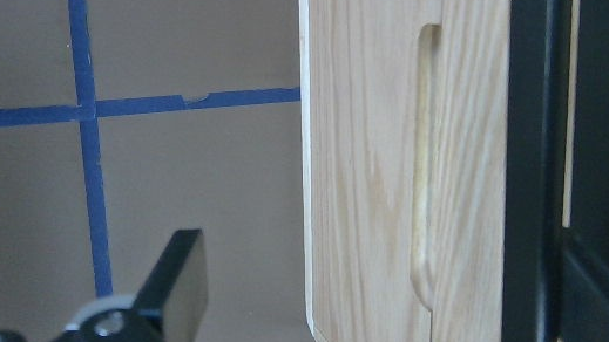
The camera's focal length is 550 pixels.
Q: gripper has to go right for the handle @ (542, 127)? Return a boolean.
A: True
